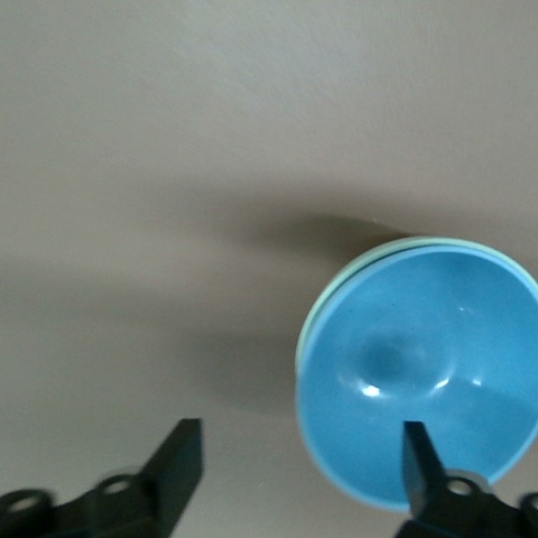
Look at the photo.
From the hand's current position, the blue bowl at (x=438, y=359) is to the right.
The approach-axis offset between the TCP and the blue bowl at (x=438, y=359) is 10 centimeters.
